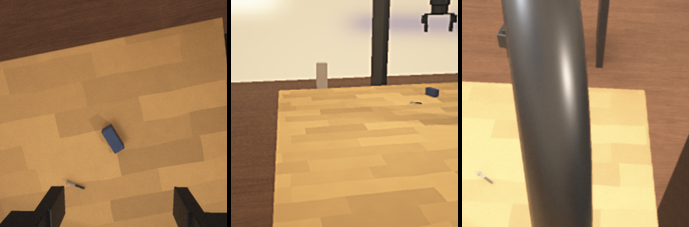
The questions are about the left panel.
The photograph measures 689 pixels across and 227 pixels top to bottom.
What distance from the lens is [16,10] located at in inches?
47.92

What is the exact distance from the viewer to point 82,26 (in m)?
1.227

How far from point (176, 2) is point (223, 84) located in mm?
1104

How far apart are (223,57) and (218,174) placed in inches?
9.68

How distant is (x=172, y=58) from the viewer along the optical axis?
0.352 m

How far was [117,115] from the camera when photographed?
0.369m

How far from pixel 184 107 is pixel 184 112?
0.035 feet

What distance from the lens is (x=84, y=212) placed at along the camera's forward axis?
40.1 cm

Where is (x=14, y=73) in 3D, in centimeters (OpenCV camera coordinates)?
(-19.4, -7.8, 35.9)

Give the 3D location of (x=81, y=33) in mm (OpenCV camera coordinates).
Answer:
(-217, -543, 1233)

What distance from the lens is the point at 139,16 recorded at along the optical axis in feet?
3.979

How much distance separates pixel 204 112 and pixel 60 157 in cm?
31.5

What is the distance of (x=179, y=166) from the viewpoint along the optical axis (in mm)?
383

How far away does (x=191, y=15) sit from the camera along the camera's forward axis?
1.208 m

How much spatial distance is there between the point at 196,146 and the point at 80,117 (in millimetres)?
252

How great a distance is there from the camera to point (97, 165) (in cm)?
38.5

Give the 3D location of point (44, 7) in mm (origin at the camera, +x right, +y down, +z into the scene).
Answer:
(-458, -704, 1212)

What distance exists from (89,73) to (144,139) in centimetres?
17.4
